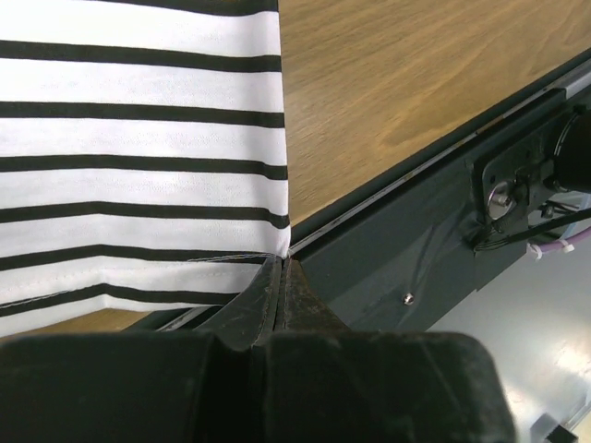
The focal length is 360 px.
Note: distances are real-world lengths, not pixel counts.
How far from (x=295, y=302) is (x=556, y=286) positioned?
0.403 m

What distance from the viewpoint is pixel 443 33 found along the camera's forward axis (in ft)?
0.666

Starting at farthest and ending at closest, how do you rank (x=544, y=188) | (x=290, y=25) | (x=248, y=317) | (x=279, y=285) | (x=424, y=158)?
(x=544, y=188), (x=424, y=158), (x=290, y=25), (x=279, y=285), (x=248, y=317)

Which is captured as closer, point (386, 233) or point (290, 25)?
point (290, 25)

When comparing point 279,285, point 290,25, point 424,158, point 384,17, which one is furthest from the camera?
point 424,158

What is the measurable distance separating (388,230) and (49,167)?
0.597 ft

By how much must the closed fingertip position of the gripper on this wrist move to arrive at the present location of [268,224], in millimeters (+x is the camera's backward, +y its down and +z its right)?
(-28, -17, -9)

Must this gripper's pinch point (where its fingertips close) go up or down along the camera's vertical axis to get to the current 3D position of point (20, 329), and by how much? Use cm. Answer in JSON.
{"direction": "down", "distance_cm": 2.6}

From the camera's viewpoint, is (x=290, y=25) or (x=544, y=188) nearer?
(x=290, y=25)

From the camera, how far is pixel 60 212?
0.139 meters

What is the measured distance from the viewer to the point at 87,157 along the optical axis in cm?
13.7

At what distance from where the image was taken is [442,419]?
0.095ft

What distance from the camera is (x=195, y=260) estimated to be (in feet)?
0.554

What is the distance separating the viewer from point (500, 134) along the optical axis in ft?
0.844

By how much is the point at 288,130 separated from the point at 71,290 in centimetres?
12.0

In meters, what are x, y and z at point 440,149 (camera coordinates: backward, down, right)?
(-0.234, -0.050, 0.092)

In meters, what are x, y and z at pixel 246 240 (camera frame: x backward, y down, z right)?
(-0.175, 0.007, -0.025)

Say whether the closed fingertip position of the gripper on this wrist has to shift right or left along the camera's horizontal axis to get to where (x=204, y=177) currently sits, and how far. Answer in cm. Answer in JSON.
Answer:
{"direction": "left", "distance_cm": 3.5}

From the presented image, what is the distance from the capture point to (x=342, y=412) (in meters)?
0.030

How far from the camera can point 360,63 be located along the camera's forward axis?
0.184 metres

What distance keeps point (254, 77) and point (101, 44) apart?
5.8 cm

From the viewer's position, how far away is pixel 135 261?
0.158m

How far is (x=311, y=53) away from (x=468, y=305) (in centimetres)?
24.6

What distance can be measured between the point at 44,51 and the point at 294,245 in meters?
0.138

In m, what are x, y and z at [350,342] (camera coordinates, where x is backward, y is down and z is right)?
(-0.033, 0.011, 0.005)

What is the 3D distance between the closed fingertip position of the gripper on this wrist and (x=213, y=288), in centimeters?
4.6

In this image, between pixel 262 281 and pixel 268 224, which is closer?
pixel 262 281
